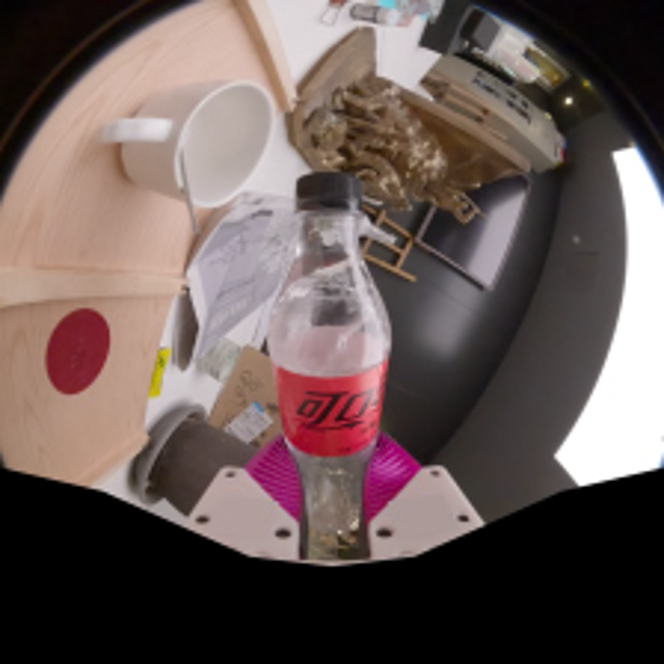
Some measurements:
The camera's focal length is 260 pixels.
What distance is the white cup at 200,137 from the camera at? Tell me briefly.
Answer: The range from the camera to the white cup at 200,137 is 14 cm.
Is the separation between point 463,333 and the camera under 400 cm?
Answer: Yes
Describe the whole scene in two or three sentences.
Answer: A wide, fisheye view shows a clear bottle with a black cap and red label held upright in front of a gripper with magenta ribbed pads. Around it are a white mug, light wooden surfaces with a dark red circle, papers and a crumpled brownish heap. A dark wall and a bright white area fill the right side.
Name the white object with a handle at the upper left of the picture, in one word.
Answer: Mug
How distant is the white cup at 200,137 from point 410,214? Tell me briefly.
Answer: Measured point to point, point 410,214 and the white cup at 200,137 are 232 cm apart.
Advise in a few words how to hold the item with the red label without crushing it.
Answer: Grip gently around its middle.
